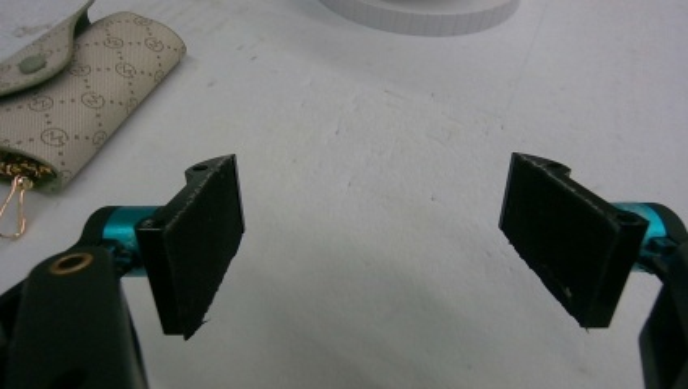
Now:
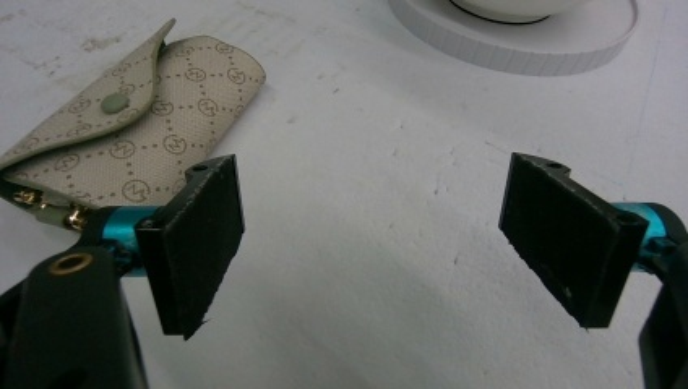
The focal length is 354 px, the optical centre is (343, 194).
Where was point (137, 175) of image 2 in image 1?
[55, 124]
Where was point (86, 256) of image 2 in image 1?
on the gripper
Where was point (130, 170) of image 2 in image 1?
[48, 120]
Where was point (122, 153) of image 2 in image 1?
[40, 106]
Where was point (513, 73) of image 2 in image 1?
[416, 35]
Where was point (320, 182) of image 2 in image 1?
[233, 130]
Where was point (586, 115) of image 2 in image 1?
[477, 65]
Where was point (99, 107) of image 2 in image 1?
[18, 69]
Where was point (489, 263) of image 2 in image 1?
[378, 182]
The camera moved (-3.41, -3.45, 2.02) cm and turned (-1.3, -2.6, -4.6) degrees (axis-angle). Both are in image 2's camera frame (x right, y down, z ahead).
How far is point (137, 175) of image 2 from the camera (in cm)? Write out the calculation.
In image 1: (55, 124)
Lens distortion: small
With the camera's turn undone = (55, 124) rotated by (1.3, 2.6, 4.6) degrees = (86, 97)
Parallax in y = 97 − 175 = -78 px
Pixels from centre = 97 − 194 = -97 px
Depth = (focal length × move down − pixels from centre × move ahead) ÷ parallax = (354 × (-3.45) − (-97) × 2.02) ÷ (-78) = (-1221.3 − (-195.94)) ÷ (-78) = -1025.36 ÷ (-78) = 13.1 cm
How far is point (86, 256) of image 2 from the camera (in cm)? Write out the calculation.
In image 1: it moves with the camera, so can't triangulate
Depth ≈ 6.6 cm
